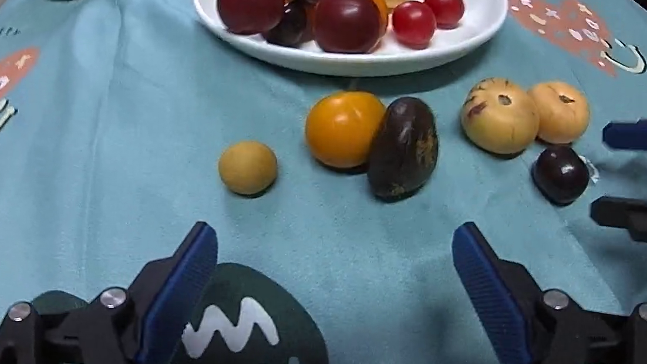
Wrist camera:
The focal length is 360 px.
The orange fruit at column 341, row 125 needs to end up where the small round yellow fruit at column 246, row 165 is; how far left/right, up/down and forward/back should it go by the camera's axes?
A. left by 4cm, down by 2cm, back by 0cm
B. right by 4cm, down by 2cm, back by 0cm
A
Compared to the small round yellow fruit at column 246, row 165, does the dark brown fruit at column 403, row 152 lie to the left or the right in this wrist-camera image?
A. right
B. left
A
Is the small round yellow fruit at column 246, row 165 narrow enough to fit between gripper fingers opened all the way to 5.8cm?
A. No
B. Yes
B
